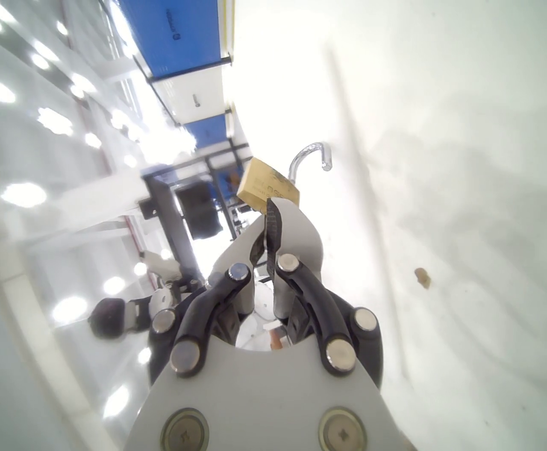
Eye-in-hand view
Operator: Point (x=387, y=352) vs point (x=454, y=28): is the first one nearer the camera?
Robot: No.
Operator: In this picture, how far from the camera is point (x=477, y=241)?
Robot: 114 mm.
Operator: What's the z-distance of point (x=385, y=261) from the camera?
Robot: 213 mm.
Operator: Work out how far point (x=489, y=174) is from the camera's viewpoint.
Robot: 106 mm.
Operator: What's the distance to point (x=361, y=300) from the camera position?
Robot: 253 mm.
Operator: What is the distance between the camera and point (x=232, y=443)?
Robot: 34 mm.
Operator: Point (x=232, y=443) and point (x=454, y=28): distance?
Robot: 216 mm.
